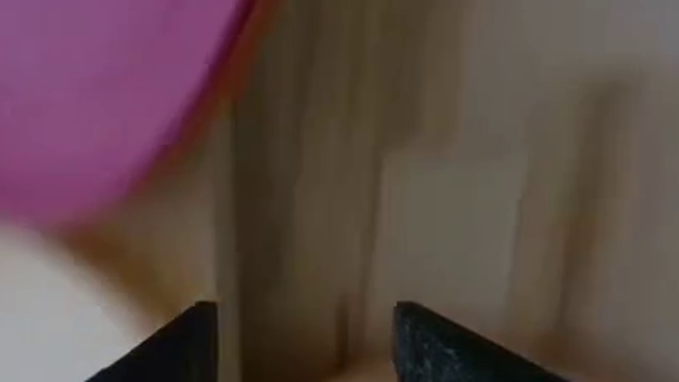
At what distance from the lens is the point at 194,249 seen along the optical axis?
17.8 centimetres

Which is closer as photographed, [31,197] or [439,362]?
[439,362]

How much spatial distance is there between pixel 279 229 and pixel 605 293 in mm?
109

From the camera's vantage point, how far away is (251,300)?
0.215 metres

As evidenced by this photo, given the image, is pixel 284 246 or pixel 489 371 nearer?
pixel 489 371

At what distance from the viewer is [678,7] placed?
0.515 ft

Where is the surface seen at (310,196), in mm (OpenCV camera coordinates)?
(-11, 2, 201)

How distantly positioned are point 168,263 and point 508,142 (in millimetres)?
116

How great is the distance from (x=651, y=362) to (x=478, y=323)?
0.157ft

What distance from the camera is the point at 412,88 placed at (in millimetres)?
184

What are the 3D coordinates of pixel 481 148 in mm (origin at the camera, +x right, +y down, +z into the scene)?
(43, -13, 178)

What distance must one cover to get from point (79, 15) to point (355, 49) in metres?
0.090

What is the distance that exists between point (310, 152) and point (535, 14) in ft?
0.268

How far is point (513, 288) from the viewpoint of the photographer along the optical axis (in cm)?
17.8

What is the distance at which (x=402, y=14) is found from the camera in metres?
0.183

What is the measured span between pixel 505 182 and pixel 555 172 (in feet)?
0.046

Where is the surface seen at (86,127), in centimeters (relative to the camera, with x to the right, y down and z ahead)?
(-8.2, -2.1, 16.9)

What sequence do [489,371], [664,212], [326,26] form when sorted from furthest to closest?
[326,26] → [664,212] → [489,371]

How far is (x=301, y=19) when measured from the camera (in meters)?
0.196

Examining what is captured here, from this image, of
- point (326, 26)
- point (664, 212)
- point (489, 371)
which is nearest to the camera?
point (489, 371)

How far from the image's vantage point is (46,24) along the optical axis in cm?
17.4

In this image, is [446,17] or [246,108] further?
[246,108]

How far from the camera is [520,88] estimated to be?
0.173 metres
